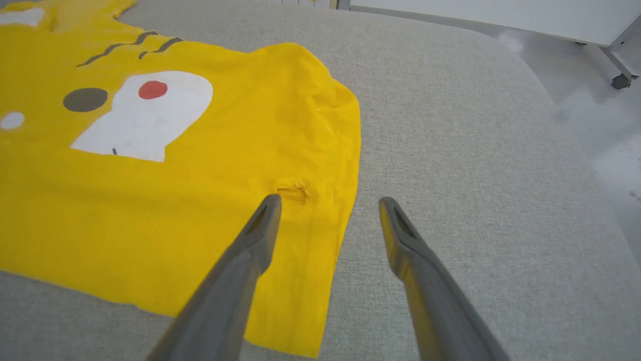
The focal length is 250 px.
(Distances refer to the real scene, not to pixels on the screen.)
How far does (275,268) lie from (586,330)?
22.2 cm

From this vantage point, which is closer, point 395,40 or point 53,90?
point 53,90

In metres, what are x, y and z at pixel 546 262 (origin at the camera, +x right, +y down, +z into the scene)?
(0.172, 0.062, 0.184)

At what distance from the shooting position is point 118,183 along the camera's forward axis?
168 mm

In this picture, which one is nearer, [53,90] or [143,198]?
[143,198]

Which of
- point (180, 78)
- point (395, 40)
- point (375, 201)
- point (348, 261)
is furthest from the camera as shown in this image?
point (395, 40)

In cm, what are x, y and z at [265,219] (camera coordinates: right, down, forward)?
(-2.0, 1.4, 9.0)

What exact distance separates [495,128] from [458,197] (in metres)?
0.103

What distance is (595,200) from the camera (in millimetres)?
220

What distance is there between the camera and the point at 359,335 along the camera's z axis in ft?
0.486

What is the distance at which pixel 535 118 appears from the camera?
26.5cm

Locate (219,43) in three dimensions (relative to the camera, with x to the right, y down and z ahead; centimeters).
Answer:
(-10.9, -14.7, 26.2)

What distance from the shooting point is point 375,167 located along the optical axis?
20.1cm

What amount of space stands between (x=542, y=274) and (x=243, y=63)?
0.302 meters

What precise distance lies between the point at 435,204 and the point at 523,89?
22.2 cm

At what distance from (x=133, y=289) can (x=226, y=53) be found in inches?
8.42

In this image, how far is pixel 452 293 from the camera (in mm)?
64

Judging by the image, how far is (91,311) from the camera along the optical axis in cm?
14.1

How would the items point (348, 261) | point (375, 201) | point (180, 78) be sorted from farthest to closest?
1. point (180, 78)
2. point (375, 201)
3. point (348, 261)

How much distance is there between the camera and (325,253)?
15.6 cm

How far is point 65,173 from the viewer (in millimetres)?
166

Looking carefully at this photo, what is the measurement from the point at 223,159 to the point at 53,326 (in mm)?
142

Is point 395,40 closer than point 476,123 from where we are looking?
No
